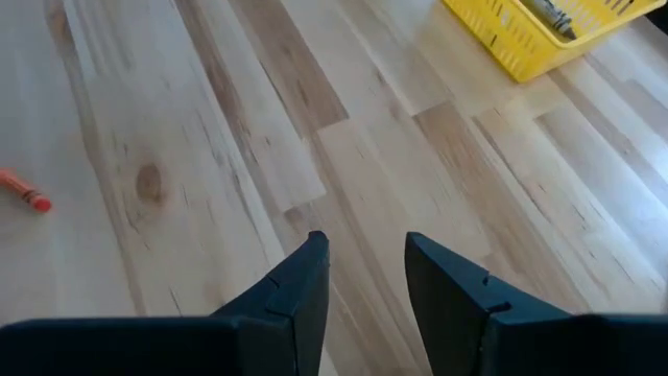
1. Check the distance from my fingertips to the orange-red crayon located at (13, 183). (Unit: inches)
10.1
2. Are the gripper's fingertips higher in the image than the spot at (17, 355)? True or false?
true
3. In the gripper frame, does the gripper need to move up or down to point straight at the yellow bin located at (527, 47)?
up
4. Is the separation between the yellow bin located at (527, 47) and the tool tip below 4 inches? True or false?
false
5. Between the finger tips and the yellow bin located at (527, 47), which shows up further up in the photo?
the yellow bin located at (527, 47)
